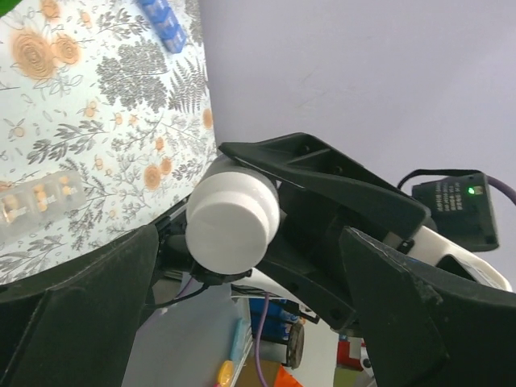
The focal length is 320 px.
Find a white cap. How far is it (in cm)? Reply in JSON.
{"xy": [234, 207], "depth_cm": 14.2}
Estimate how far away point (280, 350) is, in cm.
250.2
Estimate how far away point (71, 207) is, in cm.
32.6
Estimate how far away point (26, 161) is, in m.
0.303
